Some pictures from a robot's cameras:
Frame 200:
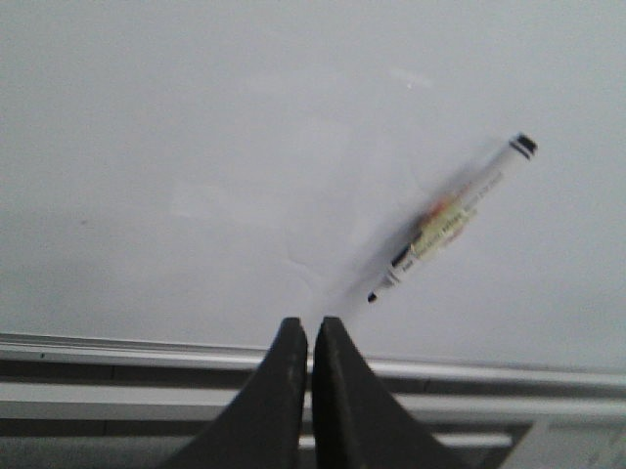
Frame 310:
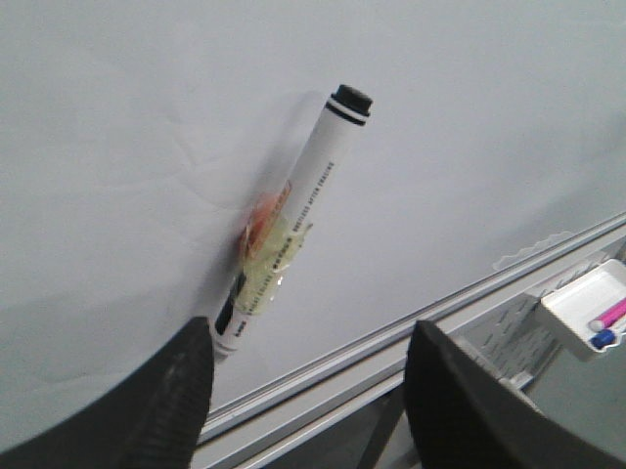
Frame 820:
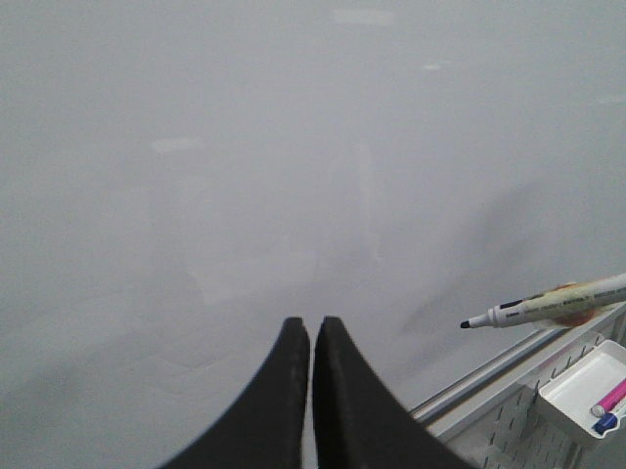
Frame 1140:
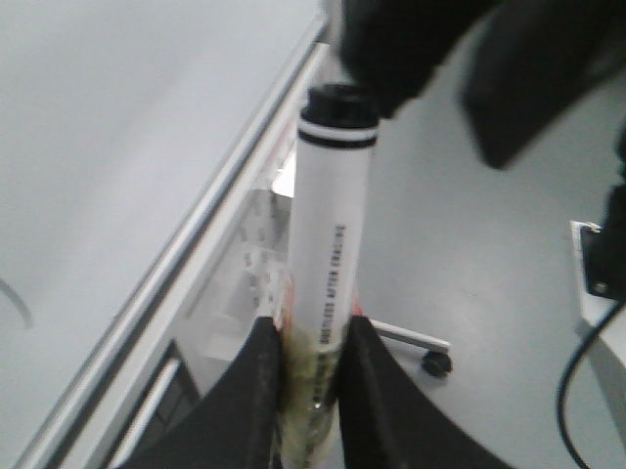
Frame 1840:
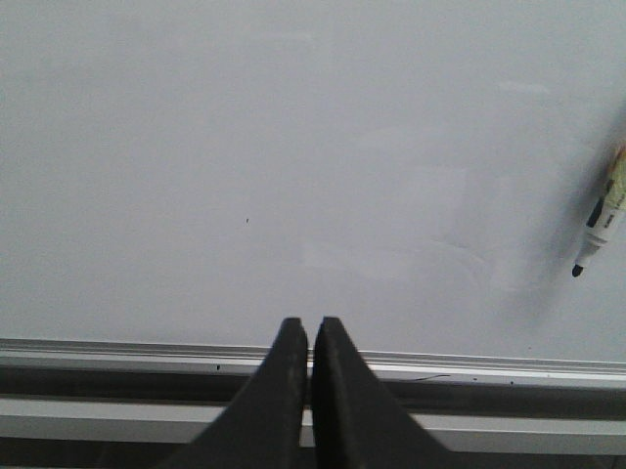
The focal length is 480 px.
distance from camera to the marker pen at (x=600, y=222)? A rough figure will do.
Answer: 0.27 meters.
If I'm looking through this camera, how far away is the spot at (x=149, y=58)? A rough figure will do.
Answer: 0.24 meters.
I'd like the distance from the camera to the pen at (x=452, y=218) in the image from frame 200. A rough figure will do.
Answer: 0.30 meters.
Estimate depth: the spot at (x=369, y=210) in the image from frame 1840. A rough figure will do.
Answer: 0.28 meters.
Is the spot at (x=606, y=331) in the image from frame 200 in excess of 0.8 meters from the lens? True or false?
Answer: False.
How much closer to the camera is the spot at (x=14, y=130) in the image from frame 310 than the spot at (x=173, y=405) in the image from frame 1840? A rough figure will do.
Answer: 0.20 meters.
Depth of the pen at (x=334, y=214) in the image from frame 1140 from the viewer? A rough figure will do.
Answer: 0.09 meters.
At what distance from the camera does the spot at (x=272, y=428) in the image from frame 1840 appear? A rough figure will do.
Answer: 0.07 meters.
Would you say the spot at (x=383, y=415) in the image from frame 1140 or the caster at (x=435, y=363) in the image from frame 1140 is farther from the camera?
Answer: The caster at (x=435, y=363) in the image from frame 1140.
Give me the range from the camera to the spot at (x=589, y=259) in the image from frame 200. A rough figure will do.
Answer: 0.34 meters.
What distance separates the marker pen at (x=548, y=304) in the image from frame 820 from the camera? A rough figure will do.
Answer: 0.29 meters.
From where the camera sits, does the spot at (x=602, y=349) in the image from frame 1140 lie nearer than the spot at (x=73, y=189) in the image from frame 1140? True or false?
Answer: False.
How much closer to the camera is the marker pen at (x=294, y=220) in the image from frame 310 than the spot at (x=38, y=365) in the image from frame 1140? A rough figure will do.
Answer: 0.06 meters.
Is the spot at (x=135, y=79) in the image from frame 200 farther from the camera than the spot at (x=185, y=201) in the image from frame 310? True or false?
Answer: True.
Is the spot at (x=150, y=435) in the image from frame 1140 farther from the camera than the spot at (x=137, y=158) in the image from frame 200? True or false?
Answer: True.
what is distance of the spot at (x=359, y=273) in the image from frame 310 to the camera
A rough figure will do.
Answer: 0.28 meters.
